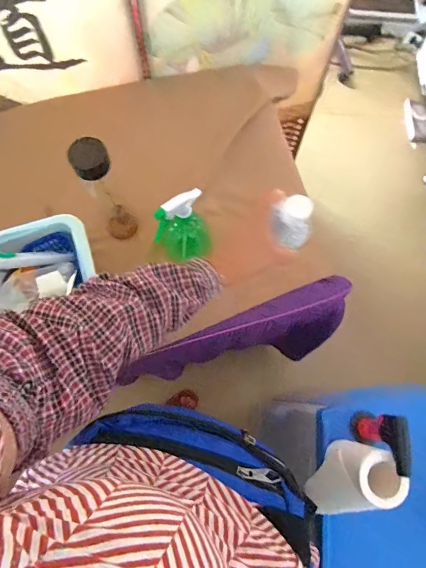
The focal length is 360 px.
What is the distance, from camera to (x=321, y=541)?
0.500 meters

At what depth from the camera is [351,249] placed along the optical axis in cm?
199.7

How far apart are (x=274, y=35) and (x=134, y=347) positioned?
2.776ft

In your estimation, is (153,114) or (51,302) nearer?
(51,302)

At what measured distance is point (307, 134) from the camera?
1.943m

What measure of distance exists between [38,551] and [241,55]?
38.87 inches

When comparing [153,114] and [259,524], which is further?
[153,114]

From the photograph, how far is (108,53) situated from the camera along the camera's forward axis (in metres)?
0.774

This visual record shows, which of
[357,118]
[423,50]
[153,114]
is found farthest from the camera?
[357,118]

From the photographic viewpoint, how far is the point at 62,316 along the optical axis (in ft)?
1.000

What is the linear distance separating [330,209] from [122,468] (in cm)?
193.6

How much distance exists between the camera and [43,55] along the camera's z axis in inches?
29.10

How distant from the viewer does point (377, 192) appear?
1.823 metres

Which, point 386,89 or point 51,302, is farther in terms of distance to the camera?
point 386,89

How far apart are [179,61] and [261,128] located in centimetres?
24.8

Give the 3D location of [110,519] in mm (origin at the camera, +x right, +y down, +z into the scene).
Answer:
(-52, 120, 182)

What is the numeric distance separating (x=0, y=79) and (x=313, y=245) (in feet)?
5.620

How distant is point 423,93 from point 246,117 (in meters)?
1.184

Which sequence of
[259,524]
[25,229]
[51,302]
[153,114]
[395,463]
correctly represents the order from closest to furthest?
[259,524]
[51,302]
[395,463]
[25,229]
[153,114]

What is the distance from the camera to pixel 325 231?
2.058 m

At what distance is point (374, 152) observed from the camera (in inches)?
69.74

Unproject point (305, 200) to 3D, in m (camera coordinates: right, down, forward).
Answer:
(0.108, -0.097, 0.418)

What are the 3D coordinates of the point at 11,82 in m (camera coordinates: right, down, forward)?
(-0.439, -0.439, 0.782)
